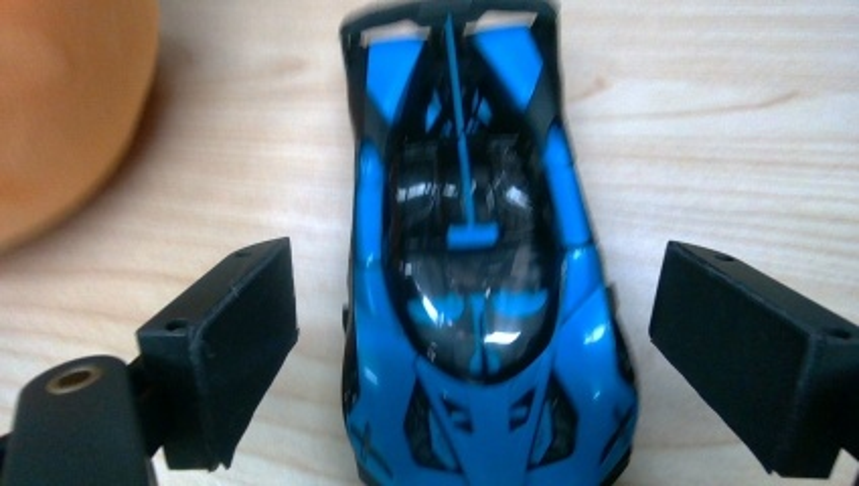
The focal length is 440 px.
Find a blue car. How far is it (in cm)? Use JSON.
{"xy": [491, 395], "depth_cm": 9.5}
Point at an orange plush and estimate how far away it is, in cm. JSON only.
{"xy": [80, 45], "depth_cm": 12.1}
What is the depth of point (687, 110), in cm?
15.4
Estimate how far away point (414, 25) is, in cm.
13.8
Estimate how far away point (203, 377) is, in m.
0.063
